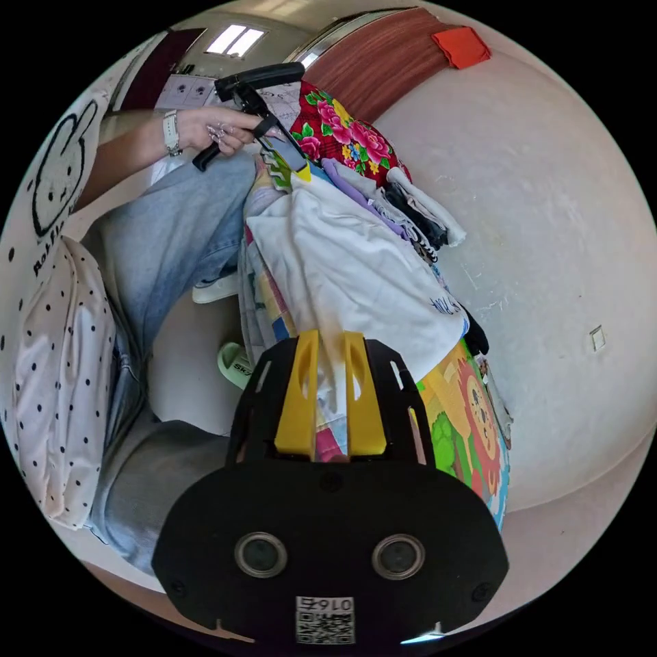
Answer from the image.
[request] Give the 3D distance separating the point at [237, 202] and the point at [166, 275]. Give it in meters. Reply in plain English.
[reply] approx 0.204 metres
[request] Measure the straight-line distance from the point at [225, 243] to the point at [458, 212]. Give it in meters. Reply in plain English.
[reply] The distance is about 1.220 metres.
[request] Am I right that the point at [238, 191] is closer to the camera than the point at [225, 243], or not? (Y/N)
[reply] Y
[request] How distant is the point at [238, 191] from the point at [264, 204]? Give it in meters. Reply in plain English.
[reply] Best guess: 0.076 metres.
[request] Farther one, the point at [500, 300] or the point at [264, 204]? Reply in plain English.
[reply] That would be the point at [500, 300].
